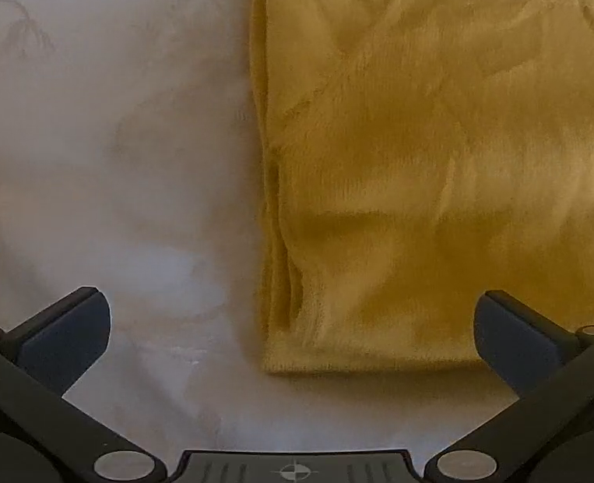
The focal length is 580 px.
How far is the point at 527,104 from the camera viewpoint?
0.779 ft

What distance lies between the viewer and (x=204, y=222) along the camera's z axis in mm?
232

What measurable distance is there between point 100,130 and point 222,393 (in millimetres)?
128

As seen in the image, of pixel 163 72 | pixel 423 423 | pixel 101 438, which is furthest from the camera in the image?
pixel 163 72

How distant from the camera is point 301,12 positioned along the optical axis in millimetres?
269

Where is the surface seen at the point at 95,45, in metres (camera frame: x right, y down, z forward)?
(-0.102, -0.097, 0.274)

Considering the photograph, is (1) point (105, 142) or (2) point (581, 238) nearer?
(2) point (581, 238)

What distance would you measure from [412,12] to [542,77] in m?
0.071

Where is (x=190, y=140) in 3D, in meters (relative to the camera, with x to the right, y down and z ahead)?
(-0.046, -0.043, 0.247)

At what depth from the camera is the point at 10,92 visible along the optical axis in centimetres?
26.2

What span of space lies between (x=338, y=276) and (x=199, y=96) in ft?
0.358

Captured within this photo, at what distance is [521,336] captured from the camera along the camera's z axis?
0.390 feet

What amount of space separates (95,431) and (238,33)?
9.45 inches

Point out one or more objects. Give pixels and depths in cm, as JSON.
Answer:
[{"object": "folded mustard-yellow knit garment", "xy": [463, 156], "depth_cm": 22.7}]

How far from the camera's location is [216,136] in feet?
0.812

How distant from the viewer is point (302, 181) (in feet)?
0.727

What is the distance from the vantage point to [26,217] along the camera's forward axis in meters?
0.231
